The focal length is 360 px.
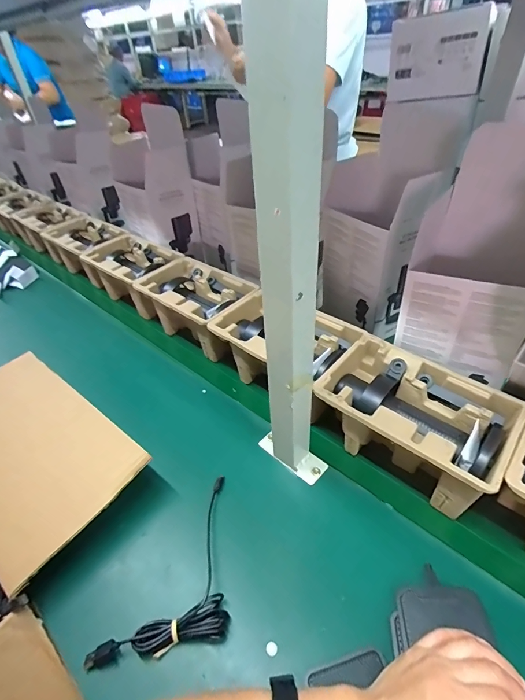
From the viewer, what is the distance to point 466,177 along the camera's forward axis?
44.8 cm

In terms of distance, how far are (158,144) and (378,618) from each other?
95.6cm

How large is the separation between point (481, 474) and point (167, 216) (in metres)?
0.781

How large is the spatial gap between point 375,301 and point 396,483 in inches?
11.71

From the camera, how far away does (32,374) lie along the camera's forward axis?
62.5cm

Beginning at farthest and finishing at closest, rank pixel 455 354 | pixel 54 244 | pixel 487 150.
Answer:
1. pixel 54 244
2. pixel 455 354
3. pixel 487 150

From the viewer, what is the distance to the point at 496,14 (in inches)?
21.63

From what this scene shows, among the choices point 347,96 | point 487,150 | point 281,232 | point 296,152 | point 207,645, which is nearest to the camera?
point 296,152

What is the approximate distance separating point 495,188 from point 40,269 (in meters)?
1.076

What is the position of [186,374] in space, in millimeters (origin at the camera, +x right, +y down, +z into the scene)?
(-132, 43, 618)

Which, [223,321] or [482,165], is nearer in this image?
[482,165]

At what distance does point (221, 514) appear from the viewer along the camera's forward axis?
0.459m

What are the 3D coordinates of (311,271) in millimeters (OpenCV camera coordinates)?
(43, -70, 315)

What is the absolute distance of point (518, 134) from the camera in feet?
1.349

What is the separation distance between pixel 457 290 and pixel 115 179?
2.515ft

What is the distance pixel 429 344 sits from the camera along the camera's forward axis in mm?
504

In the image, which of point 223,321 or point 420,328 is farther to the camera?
point 223,321

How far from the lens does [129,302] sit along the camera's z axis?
33.60 inches

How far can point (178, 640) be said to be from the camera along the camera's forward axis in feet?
1.152

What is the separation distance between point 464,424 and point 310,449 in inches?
7.86

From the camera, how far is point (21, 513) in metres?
0.676

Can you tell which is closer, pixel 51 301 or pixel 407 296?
pixel 407 296

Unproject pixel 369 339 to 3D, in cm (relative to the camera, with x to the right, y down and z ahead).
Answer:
(15.9, -1.5, 53.0)
